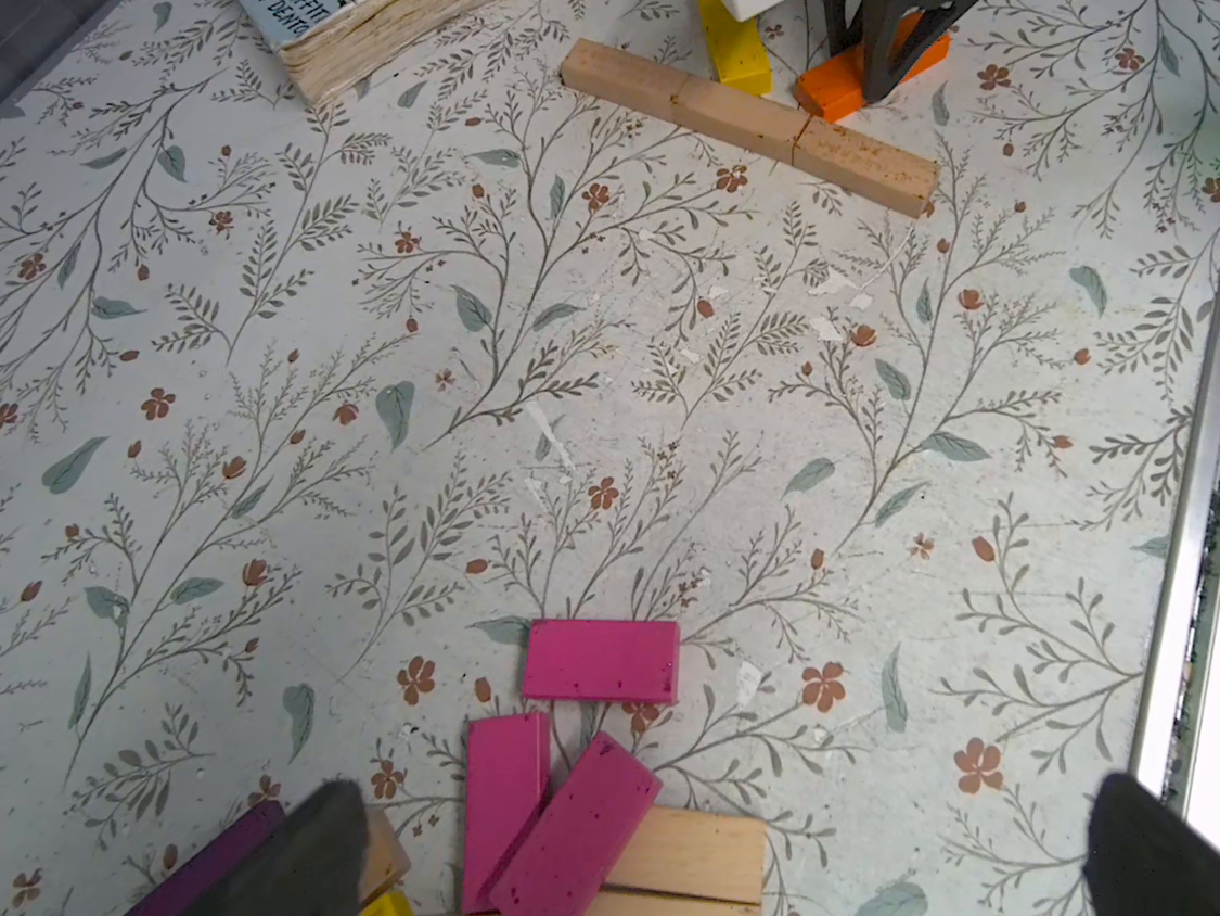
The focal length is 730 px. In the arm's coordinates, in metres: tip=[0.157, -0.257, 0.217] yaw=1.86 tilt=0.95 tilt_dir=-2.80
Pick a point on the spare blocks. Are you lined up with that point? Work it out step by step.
Spare blocks: pixel (598, 658)
Going straight down, the gripper lands at: (763, 807)
Gap right in the image: about -0.063 m
Gap up in the image: about 0.049 m
Image right, in the arm's axes = (cos(yaw), sin(yaw)) = (cos(1.86), sin(1.86)) = (-0.285, 0.958)
Image up, in the arm's axes = (-sin(yaw), cos(yaw)) = (-0.958, -0.285)
Move = gap right * image right + gap up * image up = -0.063 * (-0.285, 0.958) + 0.049 * (-0.958, -0.285) = (-0.029, -0.074) m
Target = tip + move = (0.157, -0.257) + (-0.029, -0.074) = (0.128, -0.331) m
Length of the move = sqrt((-0.029)^2 + (-0.074)^2) = 0.079 m
Lined up (within 0.02 m)? 0.079 >= 0.02, so no
